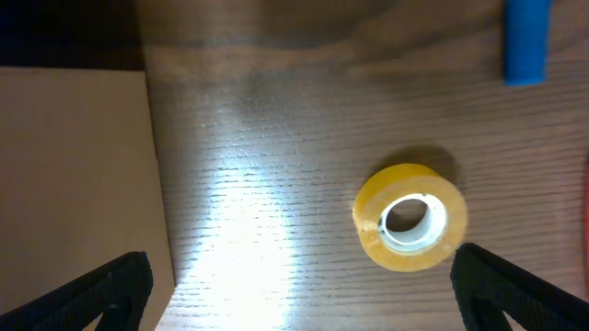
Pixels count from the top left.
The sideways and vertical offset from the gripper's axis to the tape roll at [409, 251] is 6.3 cm right and 3.8 cm down.
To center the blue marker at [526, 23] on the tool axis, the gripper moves 10.1 cm right and 7.3 cm up.
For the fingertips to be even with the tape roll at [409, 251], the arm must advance 5.4 cm.
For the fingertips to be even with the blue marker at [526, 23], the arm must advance 7.0 cm.
